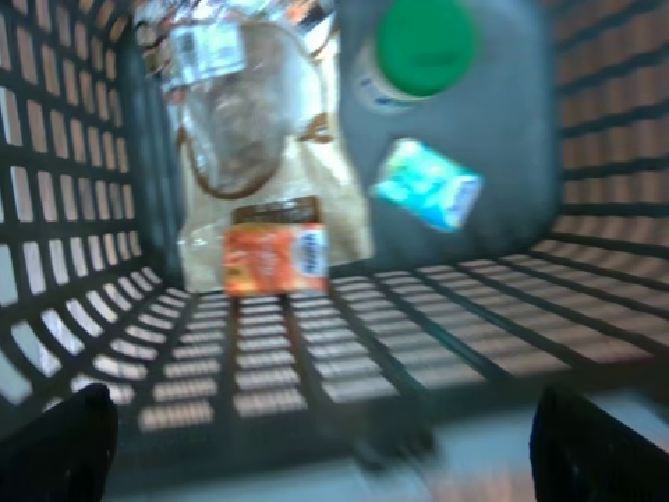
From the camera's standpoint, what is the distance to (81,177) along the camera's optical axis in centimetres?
26.7

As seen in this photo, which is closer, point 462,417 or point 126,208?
point 462,417

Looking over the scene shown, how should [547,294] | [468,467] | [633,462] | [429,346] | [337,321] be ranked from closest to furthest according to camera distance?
1. [633,462]
2. [468,467]
3. [429,346]
4. [337,321]
5. [547,294]

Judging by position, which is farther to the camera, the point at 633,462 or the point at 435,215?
the point at 435,215

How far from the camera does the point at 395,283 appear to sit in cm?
35.7

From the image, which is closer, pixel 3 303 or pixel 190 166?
pixel 3 303

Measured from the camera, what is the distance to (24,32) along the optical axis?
0.221m

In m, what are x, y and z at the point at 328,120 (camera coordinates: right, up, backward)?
(-0.006, 0.104, -0.363)

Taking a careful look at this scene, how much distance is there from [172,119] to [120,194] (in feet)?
0.239

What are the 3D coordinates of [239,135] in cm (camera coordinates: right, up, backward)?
(-7.4, 8.8, -34.4)

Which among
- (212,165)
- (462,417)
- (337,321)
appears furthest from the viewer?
(212,165)

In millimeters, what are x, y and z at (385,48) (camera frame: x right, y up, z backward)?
(33, 133, -300)

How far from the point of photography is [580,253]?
372 millimetres

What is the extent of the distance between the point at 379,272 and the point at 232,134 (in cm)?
16.7

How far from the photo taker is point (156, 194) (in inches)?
14.08

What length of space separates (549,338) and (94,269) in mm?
264

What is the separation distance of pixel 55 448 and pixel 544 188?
42.0 cm

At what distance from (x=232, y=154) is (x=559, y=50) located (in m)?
0.274

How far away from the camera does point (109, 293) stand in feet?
0.900

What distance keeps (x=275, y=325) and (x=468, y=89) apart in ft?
0.872

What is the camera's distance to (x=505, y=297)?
0.316 metres

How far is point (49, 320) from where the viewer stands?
0.204m

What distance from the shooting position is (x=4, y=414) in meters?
0.165
